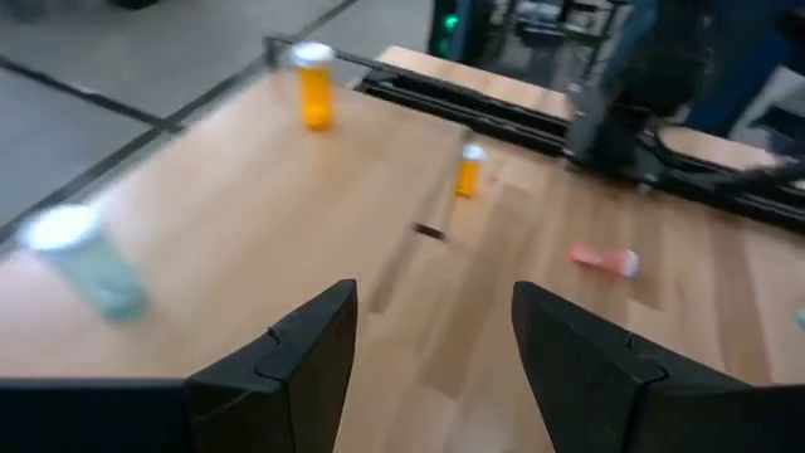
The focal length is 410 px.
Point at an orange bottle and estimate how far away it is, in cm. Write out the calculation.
Pixel: (311, 54)
Endpoints: (312, 43), (312, 128)
Span in pixels = 128 - 43 = 85 px
Actual span ≈ 6.6 cm
Distance = focal length · actual span / span in pixels = 410 · 6.6 / 85 = 31.8 cm
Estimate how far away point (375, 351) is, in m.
0.368
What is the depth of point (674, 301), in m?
0.429
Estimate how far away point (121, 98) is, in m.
1.957
